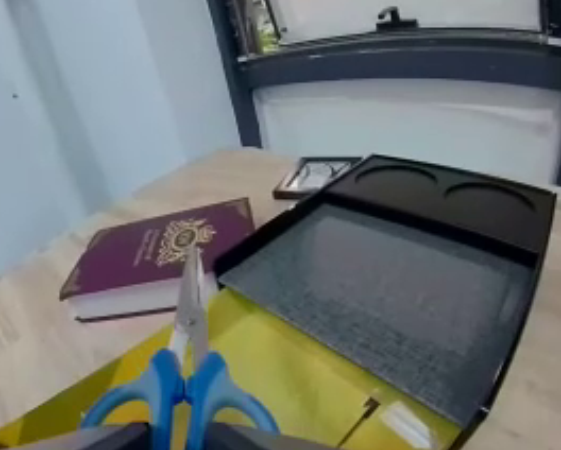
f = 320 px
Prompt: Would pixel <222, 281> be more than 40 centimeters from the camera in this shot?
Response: No

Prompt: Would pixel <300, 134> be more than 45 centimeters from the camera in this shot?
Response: Yes

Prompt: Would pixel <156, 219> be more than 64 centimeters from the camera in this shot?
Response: No

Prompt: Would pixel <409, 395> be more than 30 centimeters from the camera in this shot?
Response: No

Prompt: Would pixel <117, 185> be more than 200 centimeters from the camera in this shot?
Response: No

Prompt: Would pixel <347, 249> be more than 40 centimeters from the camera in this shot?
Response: No

